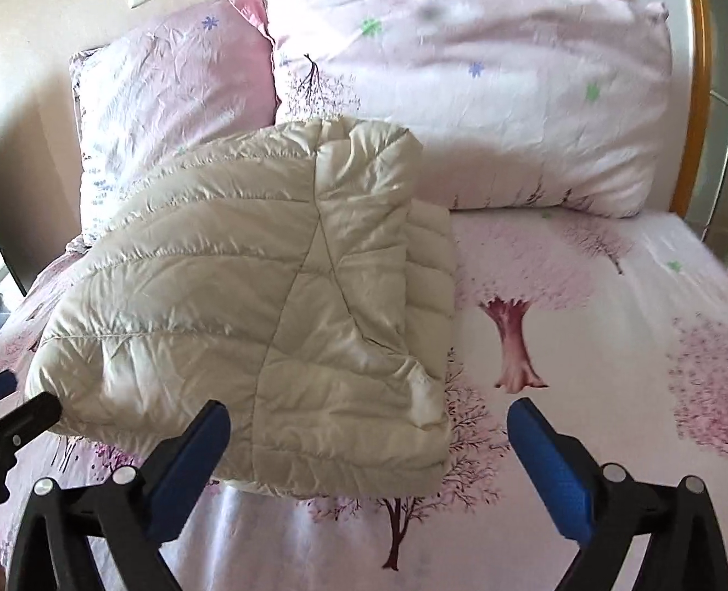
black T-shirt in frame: No
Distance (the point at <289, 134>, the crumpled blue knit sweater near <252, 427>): Not in this picture
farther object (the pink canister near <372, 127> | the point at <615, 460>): No pink canister visible
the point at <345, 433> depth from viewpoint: 121 millimetres
